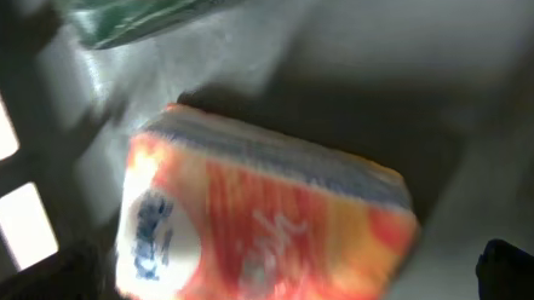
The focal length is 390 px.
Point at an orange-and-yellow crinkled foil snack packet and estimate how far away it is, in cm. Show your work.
Location: (268, 234)
Endpoints: (124, 197), (400, 262)
Size in the image = √((400 − 124)² + (262 − 197)²) = 284 px
Actual size ≈ 7.2 cm
Depth = focal length × actual size ÷ size in the image = 390 × 7.2 ÷ 284 = 9.9 cm
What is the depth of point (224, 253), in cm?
10.1
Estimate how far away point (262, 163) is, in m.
0.097
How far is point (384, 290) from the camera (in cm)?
10.0
